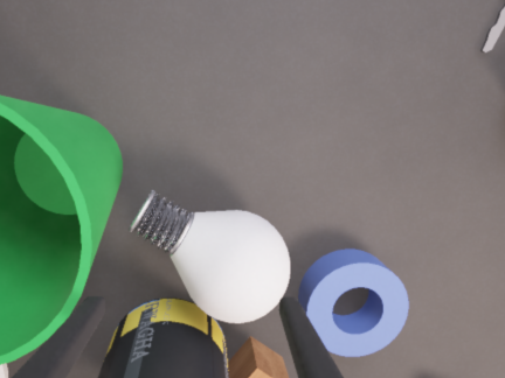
How should the TCP move, along its own three axes, to reach the cup, in inches? left by 4.0, then up by 0.3, then forward by 2.6
Is the roll of tape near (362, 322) at a distance of less than 10 inches from the tips of the gripper fingers? Write 1 for yes and 0 for no. 1
Tell me how the hand must move, in its own frame, to be at point (131, 116). (Unit: inches) left by 1.7, then up by 2.5, then forward by 3.8
Point (416, 211): left or right of the hand? right
would 1 inch of forward travel leave the gripper short of the bulb
Write 1 for yes and 0 for no. 1
